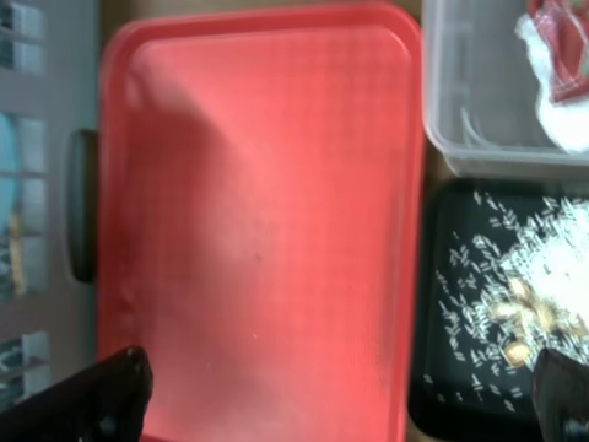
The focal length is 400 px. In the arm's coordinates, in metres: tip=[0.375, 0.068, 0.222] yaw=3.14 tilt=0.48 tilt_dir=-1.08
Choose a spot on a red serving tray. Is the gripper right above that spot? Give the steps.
Red serving tray: pixel (261, 165)
Going straight down, the gripper lands at: (409, 265)
Gap right in the picture ≈ -0.129 m
Gap up in the picture ≈ 0.081 m
Picture right, in the arm's axes = (cos(yaw), sin(yaw)) = (cos(3.14), sin(3.14)) = (-1.000, 0.002)
Picture up, in the arm's axes = (-sin(yaw), cos(yaw)) = (-0.002, -1.000)
Move = gap right · picture right + gap up · picture up = -0.129 · (-1.000, 0.002) + 0.081 · (-0.002, -1.000) = (0.129, -0.081) m
Goal = tip + move = (0.375, 0.068) + (0.129, -0.081) = (0.504, -0.013) m
Length of the move = √(0.129² + (-0.081)²) = 0.152 m
Lined up (within 0.02 m)? 0.152 ≥ 0.02, so no
